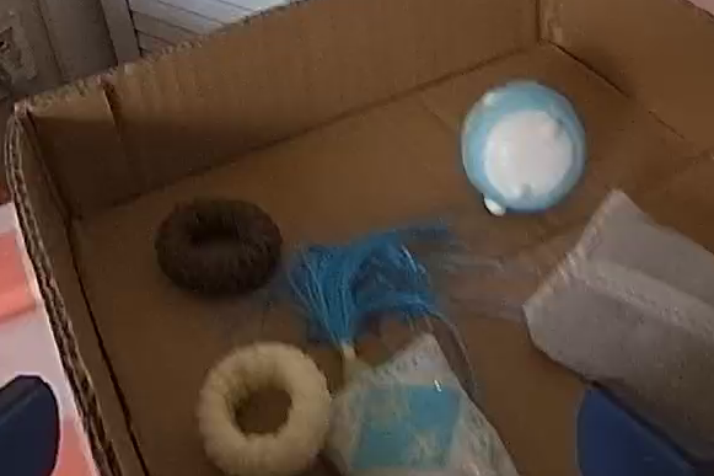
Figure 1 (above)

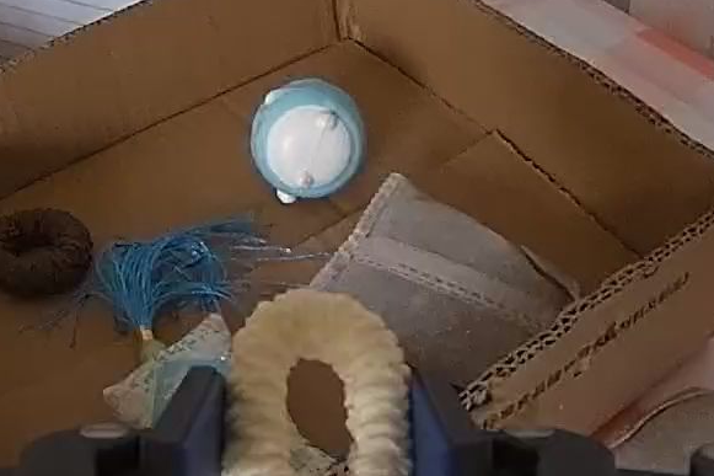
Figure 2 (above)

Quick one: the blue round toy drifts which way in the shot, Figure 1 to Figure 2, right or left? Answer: Left.
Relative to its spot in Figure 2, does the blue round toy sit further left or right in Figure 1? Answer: Right.
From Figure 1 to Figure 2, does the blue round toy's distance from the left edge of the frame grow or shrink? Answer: Shrink.
